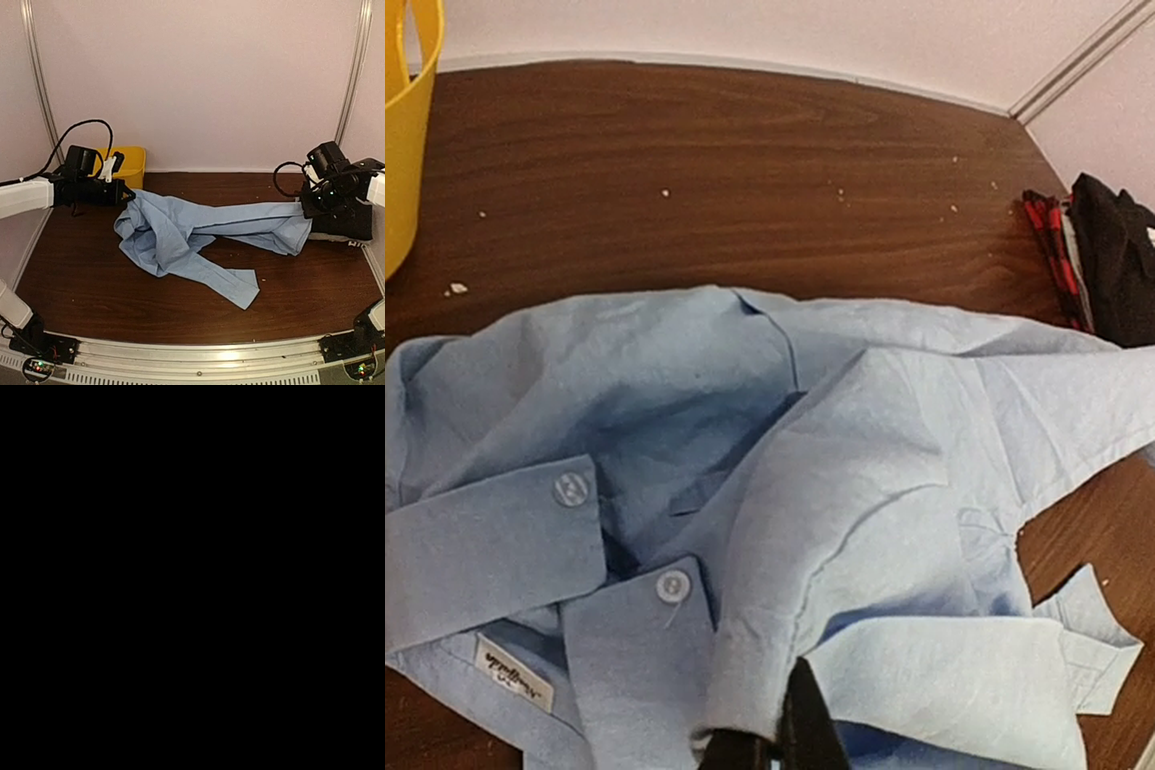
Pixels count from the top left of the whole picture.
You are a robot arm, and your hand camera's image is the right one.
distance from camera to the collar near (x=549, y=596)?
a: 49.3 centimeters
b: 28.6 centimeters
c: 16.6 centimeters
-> c
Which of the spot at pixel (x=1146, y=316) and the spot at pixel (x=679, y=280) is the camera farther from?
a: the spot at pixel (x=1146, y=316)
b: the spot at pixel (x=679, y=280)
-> a
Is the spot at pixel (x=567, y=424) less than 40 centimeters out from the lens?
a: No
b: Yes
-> b
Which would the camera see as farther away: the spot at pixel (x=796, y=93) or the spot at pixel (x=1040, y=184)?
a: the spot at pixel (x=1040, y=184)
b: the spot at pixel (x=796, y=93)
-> a
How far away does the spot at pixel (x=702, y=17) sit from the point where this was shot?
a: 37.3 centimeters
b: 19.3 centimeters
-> a
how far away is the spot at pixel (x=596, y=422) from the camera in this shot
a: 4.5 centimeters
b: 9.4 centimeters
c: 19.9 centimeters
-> c
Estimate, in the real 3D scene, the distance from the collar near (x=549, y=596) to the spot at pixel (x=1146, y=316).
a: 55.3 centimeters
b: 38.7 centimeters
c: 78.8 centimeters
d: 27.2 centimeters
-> a
